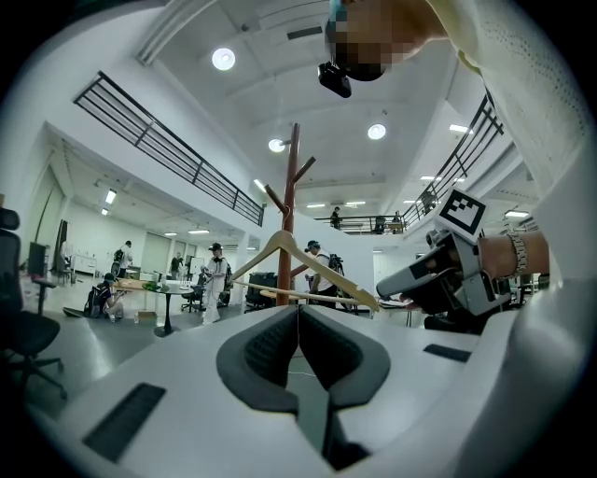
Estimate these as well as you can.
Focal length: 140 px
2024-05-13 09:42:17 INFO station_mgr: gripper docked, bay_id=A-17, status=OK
Distance from the spot at (223,165) to the stand at (291,186) (m)?

4.85 metres

If I'm looking through this camera, how far away is the stand at (291,186) (m)?

0.41 metres

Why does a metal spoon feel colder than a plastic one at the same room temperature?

Metal conducts heat away from your skin faster than plastic does.

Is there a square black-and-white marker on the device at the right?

Yes, there is.

Guess how far the spot at (304,138) is from the lens. I need it in m.

4.74 metres

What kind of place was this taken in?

It's a large indoor workspace with white walls and a railed upper level.

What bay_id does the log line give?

The bay_id is A-17.

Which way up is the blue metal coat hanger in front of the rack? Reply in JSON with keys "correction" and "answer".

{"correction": "the hanger is light wood-coloured, not blue metal", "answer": "its bar is at the bottom"}

